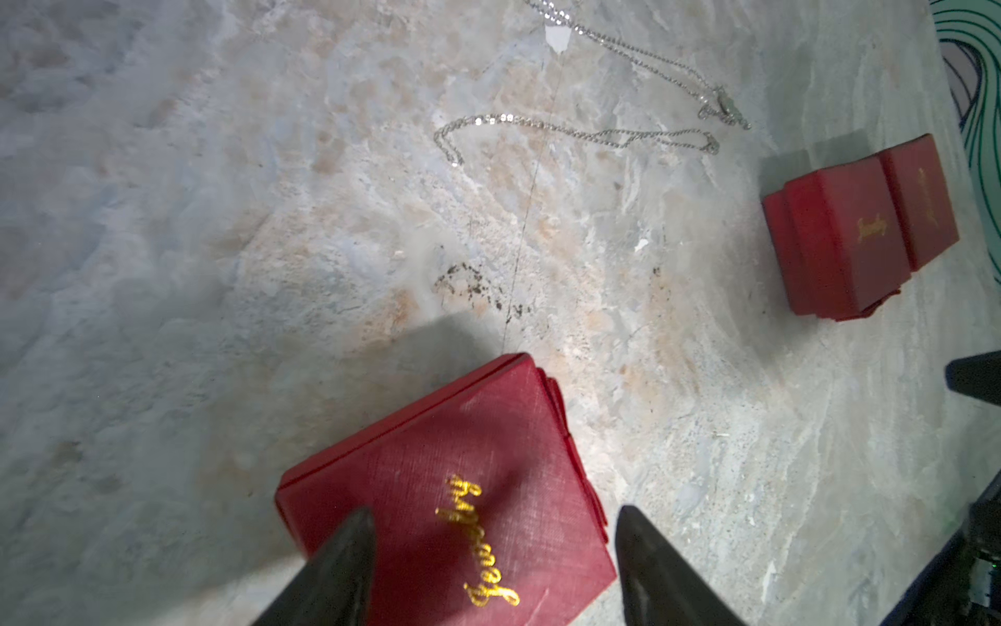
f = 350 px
How far away from the viewer does the red jewelry box at column 832, row 216 sit in centimetres? Roughly is fine. About 21 centimetres from the camera.
Looking at the picture, what's the actual width of the red jewelry box at column 832, row 216 in centimetres? Roughly is fine. The red jewelry box at column 832, row 216: about 8 centimetres.
